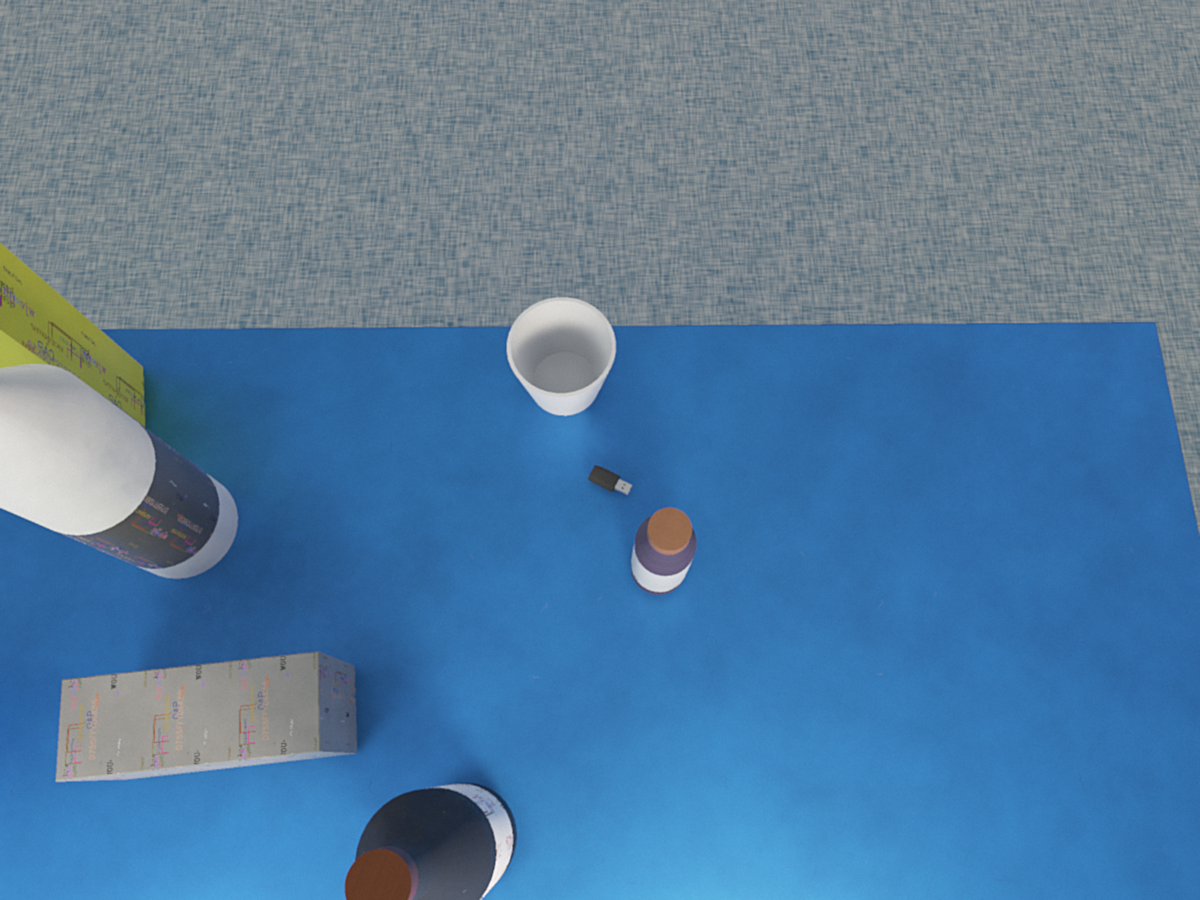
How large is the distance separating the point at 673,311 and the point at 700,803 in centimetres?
105.5

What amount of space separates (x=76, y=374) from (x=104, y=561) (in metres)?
0.164

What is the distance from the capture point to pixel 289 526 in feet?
2.587

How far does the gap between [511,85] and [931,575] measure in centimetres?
135.3

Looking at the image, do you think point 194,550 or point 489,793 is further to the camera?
point 194,550

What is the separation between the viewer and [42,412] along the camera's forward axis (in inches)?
21.24

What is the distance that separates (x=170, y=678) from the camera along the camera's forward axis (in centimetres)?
65.0

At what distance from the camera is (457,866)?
0.507 meters

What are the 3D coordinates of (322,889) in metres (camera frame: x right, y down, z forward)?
(-0.203, 0.322, 0.704)

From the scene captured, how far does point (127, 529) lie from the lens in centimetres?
64.5

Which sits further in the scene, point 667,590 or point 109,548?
point 667,590

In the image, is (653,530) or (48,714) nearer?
(653,530)

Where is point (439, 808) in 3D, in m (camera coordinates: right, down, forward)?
(-0.089, 0.198, 0.530)

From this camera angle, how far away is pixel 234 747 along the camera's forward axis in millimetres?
636

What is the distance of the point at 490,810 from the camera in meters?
0.611

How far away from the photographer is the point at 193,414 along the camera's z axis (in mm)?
819

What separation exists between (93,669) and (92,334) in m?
0.262
